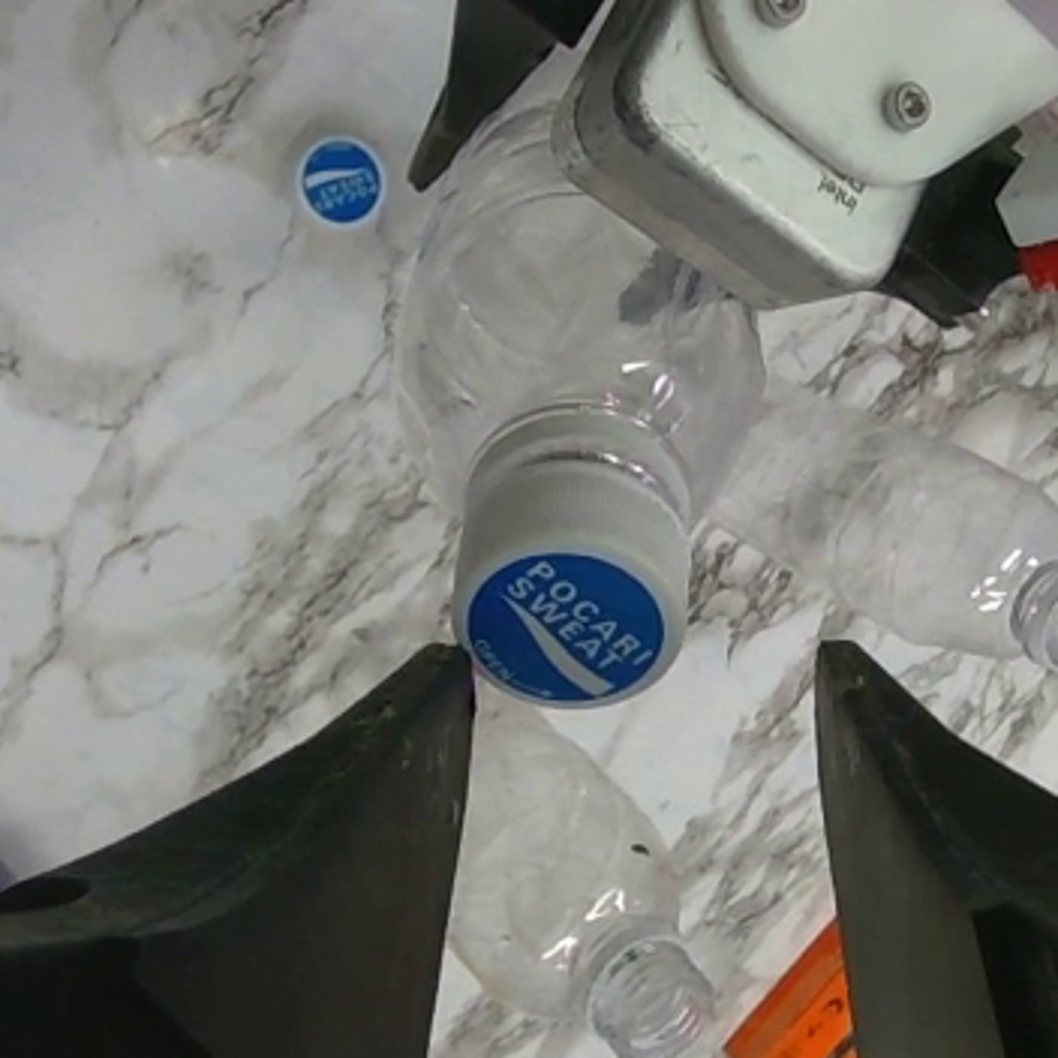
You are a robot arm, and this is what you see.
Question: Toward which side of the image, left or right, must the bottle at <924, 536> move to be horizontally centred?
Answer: Left

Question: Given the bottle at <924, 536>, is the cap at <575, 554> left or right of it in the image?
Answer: Left

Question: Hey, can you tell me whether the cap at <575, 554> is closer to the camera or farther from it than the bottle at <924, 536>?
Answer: Closer

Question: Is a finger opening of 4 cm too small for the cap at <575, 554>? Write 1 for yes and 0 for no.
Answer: 0

